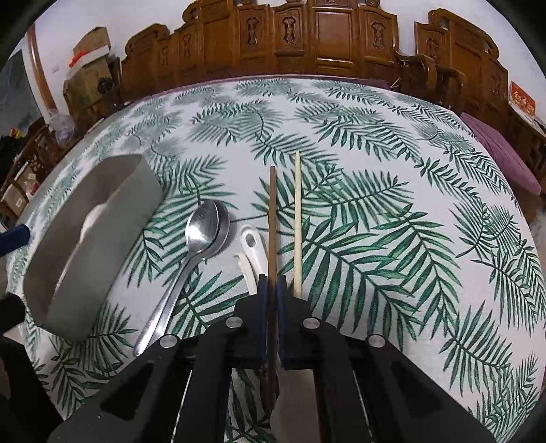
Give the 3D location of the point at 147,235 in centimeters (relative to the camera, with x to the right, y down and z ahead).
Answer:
(-12.5, 0.5, 18.6)

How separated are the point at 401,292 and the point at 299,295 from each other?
7.7 centimetres

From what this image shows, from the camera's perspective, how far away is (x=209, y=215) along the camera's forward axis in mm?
165

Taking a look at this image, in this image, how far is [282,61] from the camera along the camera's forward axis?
0.89m

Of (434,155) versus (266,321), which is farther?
(434,155)

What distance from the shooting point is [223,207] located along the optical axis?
0.559 ft

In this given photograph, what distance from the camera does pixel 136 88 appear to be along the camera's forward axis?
1207mm

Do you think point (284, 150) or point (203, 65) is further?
point (203, 65)

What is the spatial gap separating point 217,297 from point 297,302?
7.1 cm

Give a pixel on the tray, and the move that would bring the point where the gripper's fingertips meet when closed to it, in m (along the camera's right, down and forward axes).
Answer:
(113, 211), offset (-0.143, -0.053, 0.019)

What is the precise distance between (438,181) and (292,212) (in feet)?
0.62

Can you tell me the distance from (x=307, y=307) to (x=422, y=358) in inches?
3.98

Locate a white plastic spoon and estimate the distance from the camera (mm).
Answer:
[253, 249], 155 mm

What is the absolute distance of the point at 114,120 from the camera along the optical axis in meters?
0.57

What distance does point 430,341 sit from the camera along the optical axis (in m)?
0.10

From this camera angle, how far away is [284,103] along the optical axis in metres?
0.35

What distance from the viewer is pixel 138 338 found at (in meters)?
0.12

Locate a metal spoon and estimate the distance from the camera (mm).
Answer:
(201, 228), 160 mm

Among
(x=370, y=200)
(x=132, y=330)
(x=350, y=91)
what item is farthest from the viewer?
(x=350, y=91)

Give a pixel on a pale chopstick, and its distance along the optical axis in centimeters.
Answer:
(298, 218), 17.4 centimeters

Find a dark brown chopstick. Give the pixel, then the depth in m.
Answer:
(272,211), 0.180 m

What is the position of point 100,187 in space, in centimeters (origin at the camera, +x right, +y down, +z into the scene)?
(-24.1, -6.0, 21.8)
